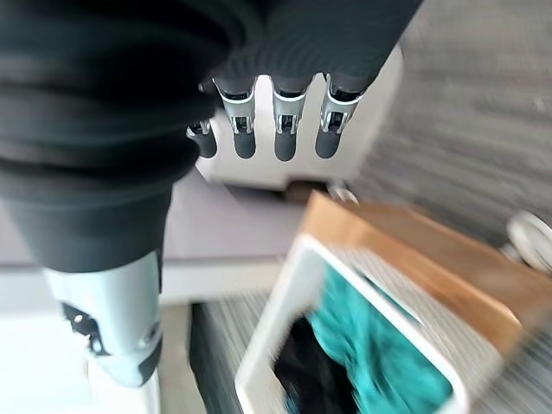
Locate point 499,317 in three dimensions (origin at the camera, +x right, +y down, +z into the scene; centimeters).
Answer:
(26.0, 12.9, 32.5)

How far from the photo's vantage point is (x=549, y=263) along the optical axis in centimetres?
55.8

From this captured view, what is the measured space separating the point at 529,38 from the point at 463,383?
0.796 m

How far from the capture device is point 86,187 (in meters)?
0.045

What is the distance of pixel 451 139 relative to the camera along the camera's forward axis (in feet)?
2.571

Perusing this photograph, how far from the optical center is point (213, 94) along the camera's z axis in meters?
0.067

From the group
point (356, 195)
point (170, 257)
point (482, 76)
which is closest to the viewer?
point (170, 257)

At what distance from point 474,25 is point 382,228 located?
0.669m

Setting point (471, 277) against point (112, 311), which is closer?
point (112, 311)

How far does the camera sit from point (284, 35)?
67 mm

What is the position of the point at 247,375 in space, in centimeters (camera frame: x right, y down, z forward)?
(-5.7, 32.8, 51.6)

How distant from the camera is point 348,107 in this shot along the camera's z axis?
0.142m

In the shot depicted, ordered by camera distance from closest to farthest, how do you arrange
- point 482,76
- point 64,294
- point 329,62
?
point 64,294
point 329,62
point 482,76

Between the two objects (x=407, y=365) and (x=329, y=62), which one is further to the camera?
(x=407, y=365)

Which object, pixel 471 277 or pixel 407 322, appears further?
pixel 471 277

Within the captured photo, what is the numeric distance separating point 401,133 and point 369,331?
28.97 inches

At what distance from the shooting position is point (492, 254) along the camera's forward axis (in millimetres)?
544

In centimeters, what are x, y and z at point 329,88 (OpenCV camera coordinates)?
(2.4, -5.4, 13.0)

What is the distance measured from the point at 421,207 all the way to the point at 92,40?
91.6 centimetres

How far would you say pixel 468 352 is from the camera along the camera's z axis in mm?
279

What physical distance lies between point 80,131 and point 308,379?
512 millimetres

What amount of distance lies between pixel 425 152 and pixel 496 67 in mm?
247

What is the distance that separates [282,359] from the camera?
501mm
